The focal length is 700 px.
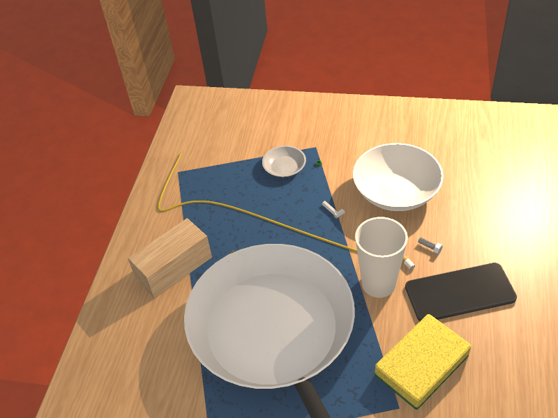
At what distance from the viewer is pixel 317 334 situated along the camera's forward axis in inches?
39.17

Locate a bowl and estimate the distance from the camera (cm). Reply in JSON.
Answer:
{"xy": [284, 161], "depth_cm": 123.3}

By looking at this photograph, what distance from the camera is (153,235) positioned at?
114.8 centimetres

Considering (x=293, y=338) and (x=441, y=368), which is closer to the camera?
(x=441, y=368)

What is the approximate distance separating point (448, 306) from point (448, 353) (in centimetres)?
9.1

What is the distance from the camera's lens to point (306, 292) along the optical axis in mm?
1044

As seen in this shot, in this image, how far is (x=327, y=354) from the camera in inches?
38.24

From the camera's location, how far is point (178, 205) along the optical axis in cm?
118.4

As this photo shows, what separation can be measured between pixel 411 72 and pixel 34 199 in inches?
60.07

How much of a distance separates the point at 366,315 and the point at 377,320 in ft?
0.058

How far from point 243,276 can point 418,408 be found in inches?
12.70

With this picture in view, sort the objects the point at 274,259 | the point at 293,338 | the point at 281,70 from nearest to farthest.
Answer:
the point at 293,338, the point at 274,259, the point at 281,70

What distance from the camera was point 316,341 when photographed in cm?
98.7

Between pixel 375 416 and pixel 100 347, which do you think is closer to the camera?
pixel 375 416

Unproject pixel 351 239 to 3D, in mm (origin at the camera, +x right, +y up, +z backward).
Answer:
(116, -48, -1111)

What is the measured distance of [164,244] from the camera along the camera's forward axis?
1061 millimetres

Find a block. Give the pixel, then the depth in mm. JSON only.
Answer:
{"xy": [170, 258], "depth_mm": 1043}

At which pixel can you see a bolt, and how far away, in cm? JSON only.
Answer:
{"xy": [431, 245], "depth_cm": 107.8}

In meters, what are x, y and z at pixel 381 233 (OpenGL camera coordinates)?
(0.149, -0.036, -1.008)

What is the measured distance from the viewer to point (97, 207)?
2430mm
